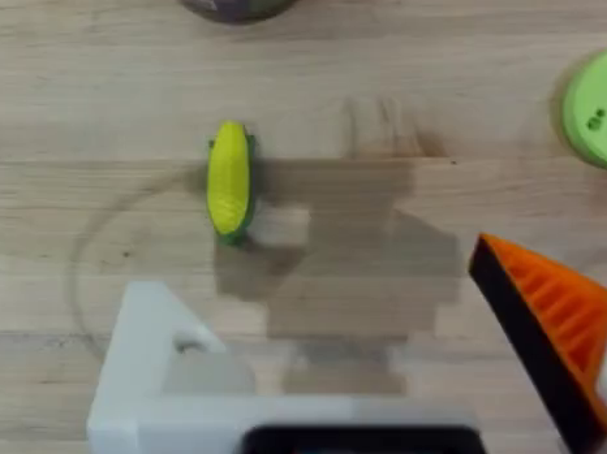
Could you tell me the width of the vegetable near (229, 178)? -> Maybe 3.4 cm.
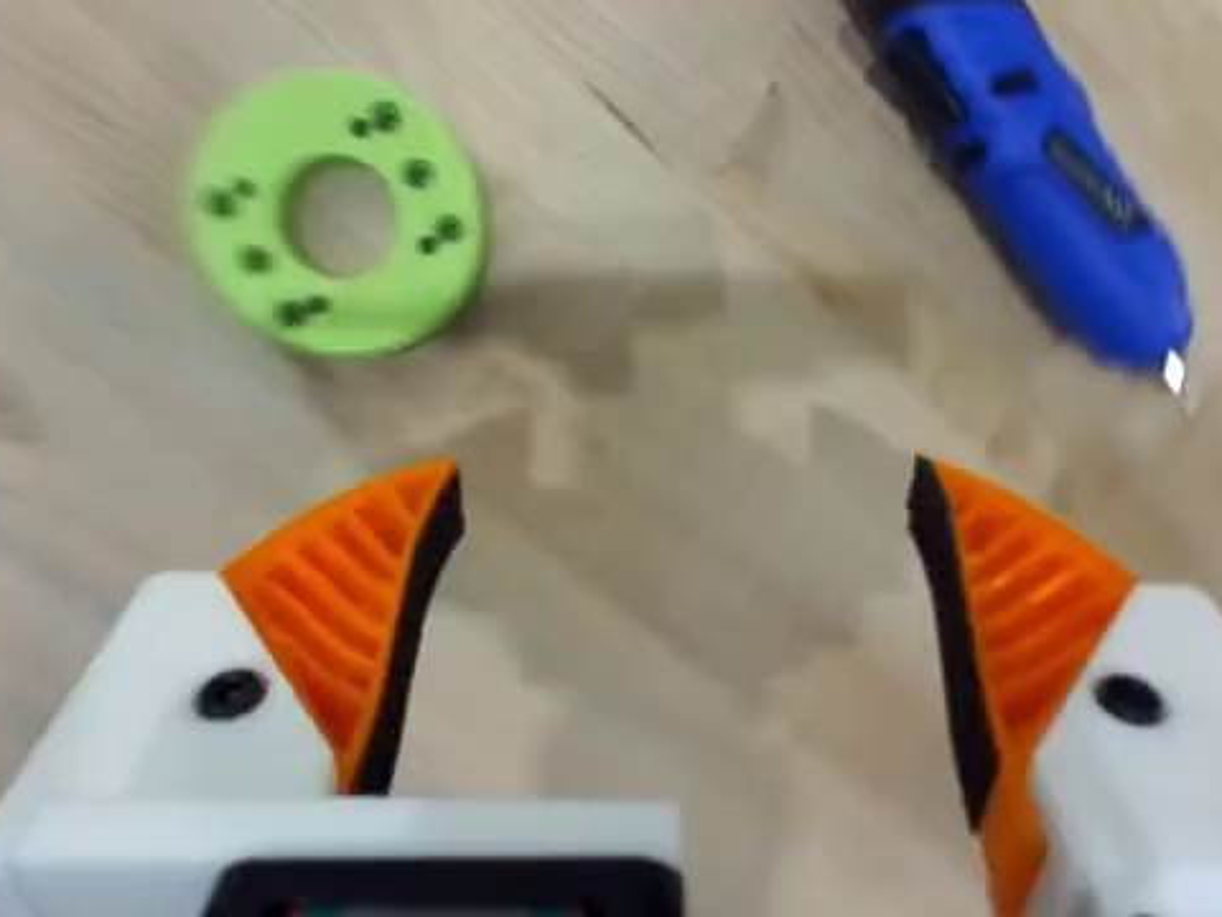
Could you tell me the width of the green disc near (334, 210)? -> Maybe 8.9 cm.
